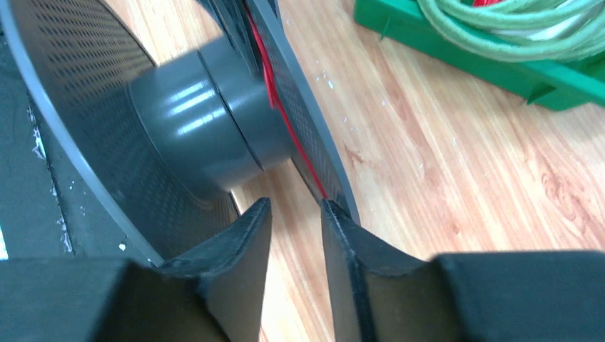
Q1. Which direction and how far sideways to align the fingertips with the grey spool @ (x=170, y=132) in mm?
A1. Left 54 mm.

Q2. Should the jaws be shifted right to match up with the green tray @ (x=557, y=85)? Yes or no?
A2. Yes.

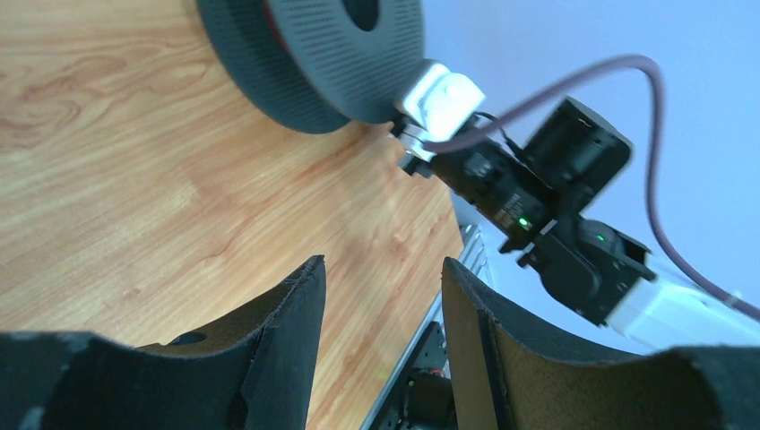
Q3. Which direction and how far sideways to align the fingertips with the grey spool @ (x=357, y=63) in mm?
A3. Left 22 mm.

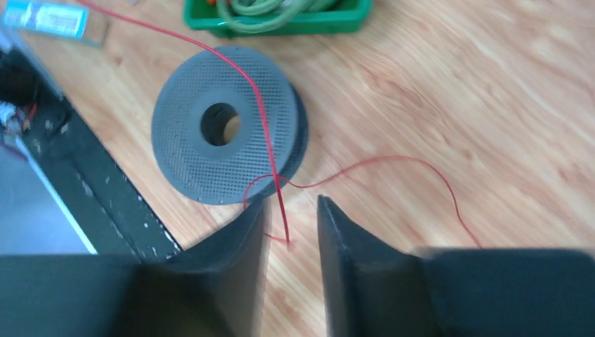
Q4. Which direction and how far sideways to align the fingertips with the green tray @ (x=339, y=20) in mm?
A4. Right 58 mm.

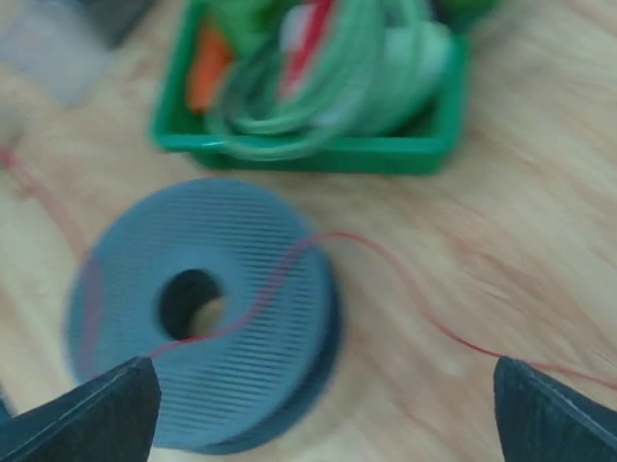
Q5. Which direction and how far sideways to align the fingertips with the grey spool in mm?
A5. Left 90 mm.

